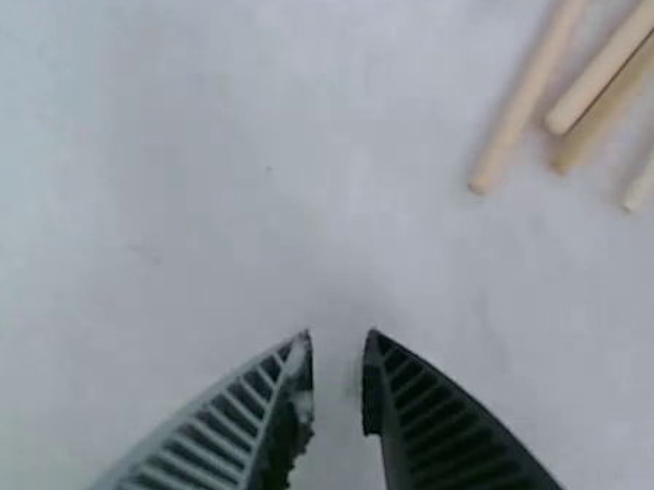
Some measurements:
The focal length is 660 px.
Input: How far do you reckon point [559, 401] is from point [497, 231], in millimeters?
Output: approximately 42 mm
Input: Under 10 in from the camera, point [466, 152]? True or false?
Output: true
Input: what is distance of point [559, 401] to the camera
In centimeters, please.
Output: approximately 15.4 cm
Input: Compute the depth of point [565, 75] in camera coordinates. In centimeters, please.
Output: approximately 15.3 cm
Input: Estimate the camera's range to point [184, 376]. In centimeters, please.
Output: approximately 17.5 cm
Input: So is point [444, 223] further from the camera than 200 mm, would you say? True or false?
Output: false
